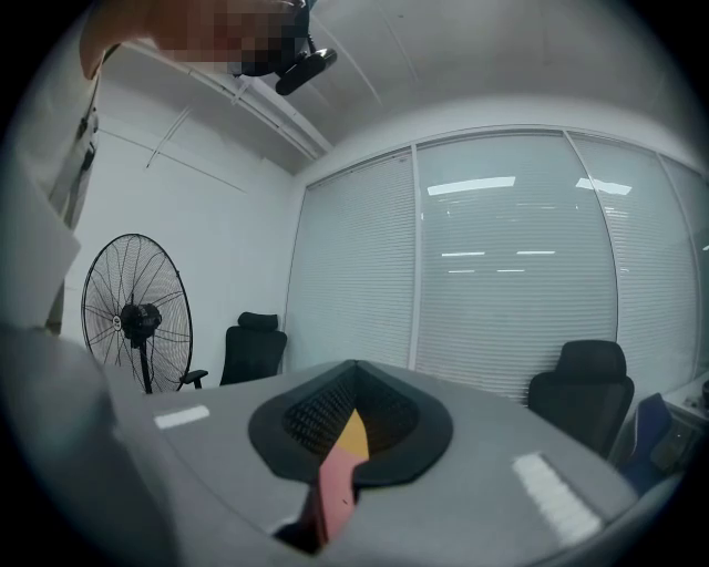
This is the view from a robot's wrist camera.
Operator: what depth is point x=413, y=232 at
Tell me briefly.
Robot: Seen from the camera, point x=413, y=232 lies at a depth of 92.7 centimetres.
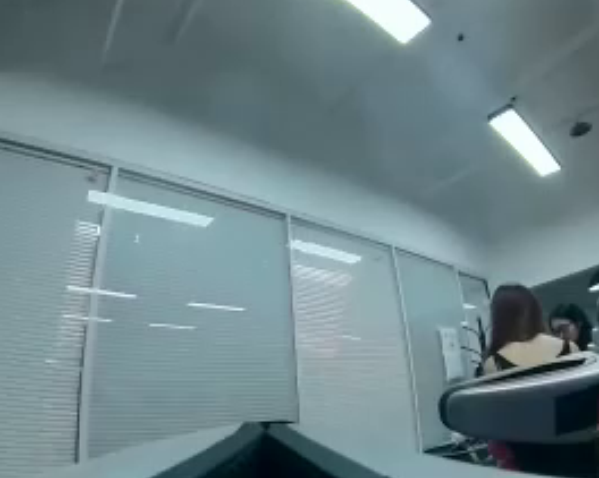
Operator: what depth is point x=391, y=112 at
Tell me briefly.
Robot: Seen from the camera, point x=391, y=112 lies at a depth of 322.0 centimetres.
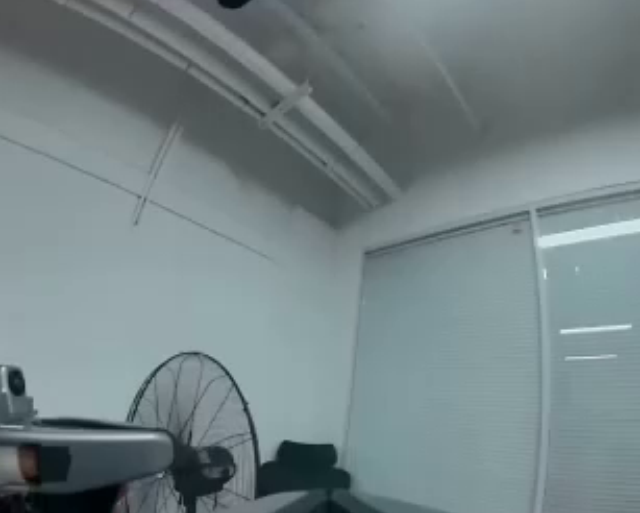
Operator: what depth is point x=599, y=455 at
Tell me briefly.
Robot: Seen from the camera, point x=599, y=455 lies at a depth of 84.1 centimetres.
